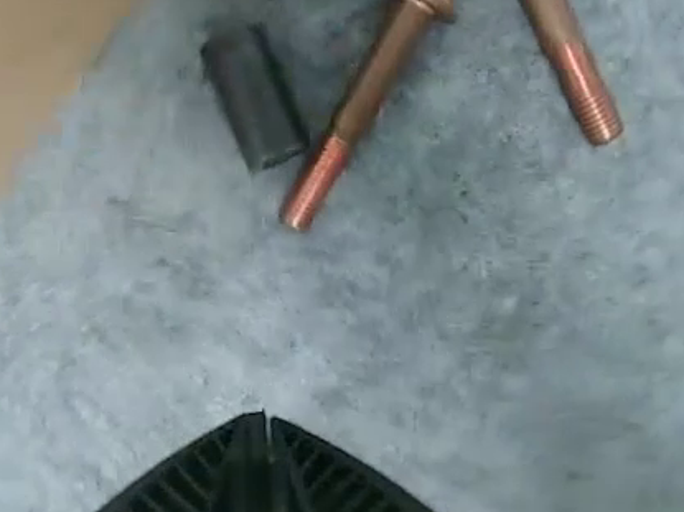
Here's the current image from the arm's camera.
Operator: depth of the loose sleeve at (252, 96)
Measure in inches.
Robot: I'd estimate 7.5 inches.
Operator: Tell me how far into the scene the spot at pixel (65, 344) sits, measured from the camera. Measure in inches.
Robot: Depth: 8.6 inches.
Operator: Please report the distance between the lens and the spot at pixel (84, 366). Measure in inches.
Robot: 8.6 inches from the camera.
Operator: Estimate the distance between the camera and the spot at pixel (116, 335). Measure in inches.
Robot: I'd estimate 8.5 inches.
Operator: What distance is the spot at pixel (480, 285) from the camera at (inches)?
Robot: Around 8.2 inches.
Operator: distance from camera to the spot at pixel (402, 76) (inches)?
Robot: That's 8.0 inches.
